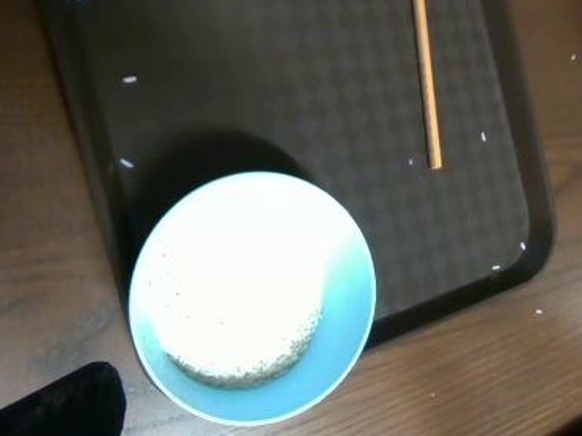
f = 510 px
[request] Can you estimate how wide the bowl seen at x=258, y=229 actually is in centimeters?
[reply] 11.9 centimeters
[request] How far away does the bowl seen at x=258, y=229 sit from the point where this was shot in centimeters?
[reply] 27.5 centimeters
